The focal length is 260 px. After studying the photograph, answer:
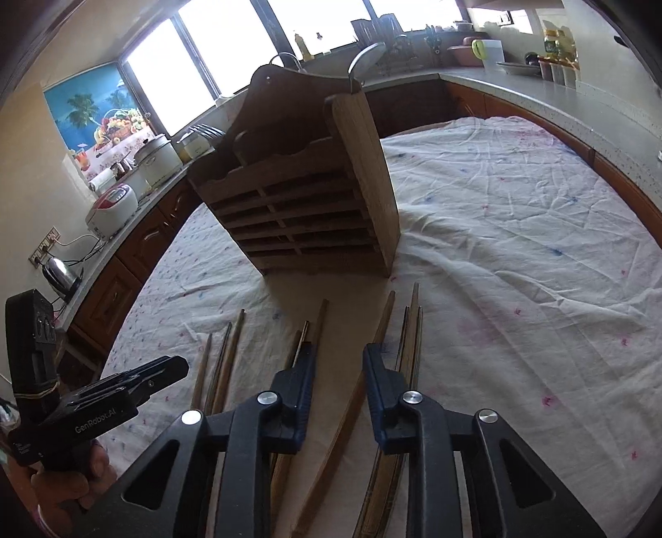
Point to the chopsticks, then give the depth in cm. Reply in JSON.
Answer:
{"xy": [381, 331], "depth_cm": 16.1}

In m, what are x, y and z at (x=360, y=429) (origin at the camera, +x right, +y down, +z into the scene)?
(0.013, 0.081, 0.125)

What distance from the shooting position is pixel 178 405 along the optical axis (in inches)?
6.95

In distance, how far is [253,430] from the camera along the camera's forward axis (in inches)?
2.49

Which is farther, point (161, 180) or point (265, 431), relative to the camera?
point (161, 180)

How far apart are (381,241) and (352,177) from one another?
0.177 ft

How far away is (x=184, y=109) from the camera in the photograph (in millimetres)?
1467

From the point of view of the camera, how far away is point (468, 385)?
0.118m

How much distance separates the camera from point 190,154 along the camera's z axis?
1299 millimetres

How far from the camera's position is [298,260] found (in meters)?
0.215

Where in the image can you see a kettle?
[62, 271]

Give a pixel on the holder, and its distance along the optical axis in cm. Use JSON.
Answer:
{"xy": [306, 203], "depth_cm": 16.1}

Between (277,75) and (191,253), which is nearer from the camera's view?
(277,75)

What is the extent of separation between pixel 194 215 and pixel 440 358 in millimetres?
570

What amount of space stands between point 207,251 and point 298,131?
0.810ft

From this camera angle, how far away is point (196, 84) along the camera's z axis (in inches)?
51.82

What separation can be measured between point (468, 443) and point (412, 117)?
1.173 meters

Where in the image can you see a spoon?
(364,54)

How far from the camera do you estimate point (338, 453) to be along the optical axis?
0.119m

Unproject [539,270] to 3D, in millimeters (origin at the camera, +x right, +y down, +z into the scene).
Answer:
(145, -9, 140)

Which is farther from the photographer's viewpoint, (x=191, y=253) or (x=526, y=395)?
(x=191, y=253)
